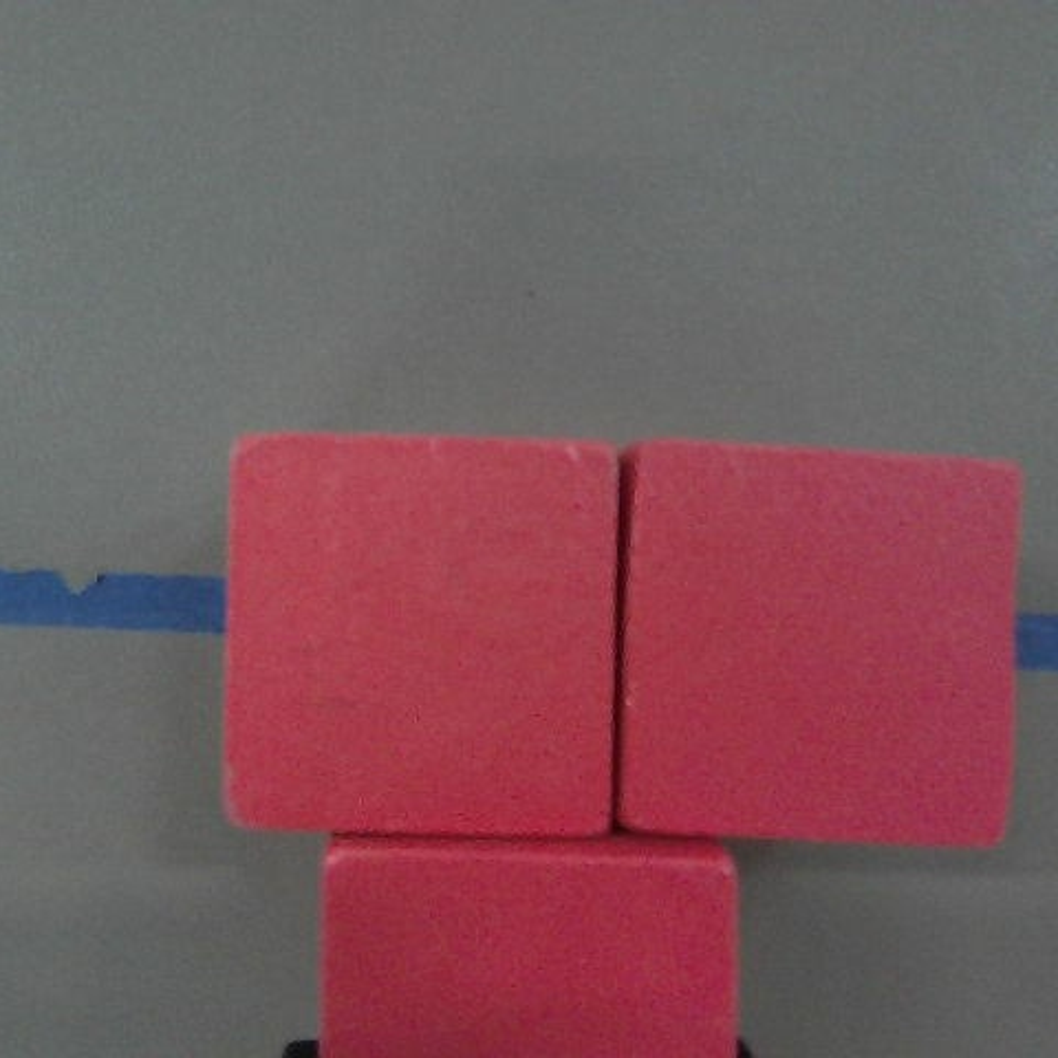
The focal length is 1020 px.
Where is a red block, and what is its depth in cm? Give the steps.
Position in the image: (821, 596)
Edges: (625, 637), (1013, 649)
Apparent size = √((1013 - 625)² + (649 - 637)²) = 388 px
Real size ≈ 5.0 cm
Distance = focal length · real size / apparent size = 1020 · 5.0 / 388 = 13.1 cm
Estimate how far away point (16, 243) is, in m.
0.179
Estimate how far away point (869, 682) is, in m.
0.132
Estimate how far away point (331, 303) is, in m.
0.180
